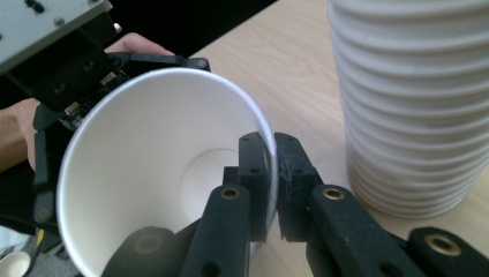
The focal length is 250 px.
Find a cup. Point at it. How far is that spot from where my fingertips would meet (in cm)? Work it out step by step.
Where the fingertips would meet: pixel (263, 152), depth ≈ 11.2 cm
Cup: pixel (151, 149), depth ≈ 16.2 cm
Forward = object depth - fingertip depth = 16.2 - 11.2 = 5.0 cm
Right of the fingertips ≈ -6.8 cm
Down from the fingertips ≈ 0.1 cm
Total distance = √(forward² + right² + down²) = √(5.0² + (-6.8)² + 0.1²) = 8.4 cm
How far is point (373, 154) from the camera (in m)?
0.16
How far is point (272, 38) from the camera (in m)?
0.42
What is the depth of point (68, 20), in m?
0.12
